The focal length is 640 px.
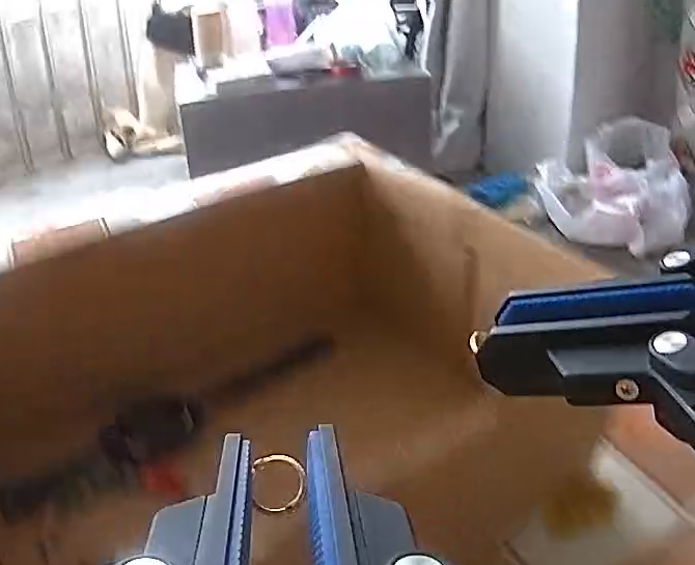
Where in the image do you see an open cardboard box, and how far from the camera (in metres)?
(33, 308), 0.309 metres

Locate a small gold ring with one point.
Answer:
(277, 481)

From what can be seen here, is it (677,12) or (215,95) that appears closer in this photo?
(215,95)

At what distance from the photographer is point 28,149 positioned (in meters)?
1.968

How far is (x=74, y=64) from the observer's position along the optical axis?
76.80 inches

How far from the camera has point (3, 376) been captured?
1.018 ft

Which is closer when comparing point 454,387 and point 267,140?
point 454,387

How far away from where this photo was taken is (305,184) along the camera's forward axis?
385 mm

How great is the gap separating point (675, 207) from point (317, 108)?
0.866 meters

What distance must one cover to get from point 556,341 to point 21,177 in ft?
7.260

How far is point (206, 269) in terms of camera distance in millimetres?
365

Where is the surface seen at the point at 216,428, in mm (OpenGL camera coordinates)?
(-73, -82, -347)

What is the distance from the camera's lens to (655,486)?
0.998 ft

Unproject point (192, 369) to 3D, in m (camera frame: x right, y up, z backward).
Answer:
(-0.095, -0.054, -0.383)

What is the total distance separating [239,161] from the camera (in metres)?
1.291

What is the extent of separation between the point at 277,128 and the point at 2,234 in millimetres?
916

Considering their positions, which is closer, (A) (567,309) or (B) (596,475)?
(A) (567,309)

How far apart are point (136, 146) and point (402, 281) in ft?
6.128

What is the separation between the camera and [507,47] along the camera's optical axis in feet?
5.146
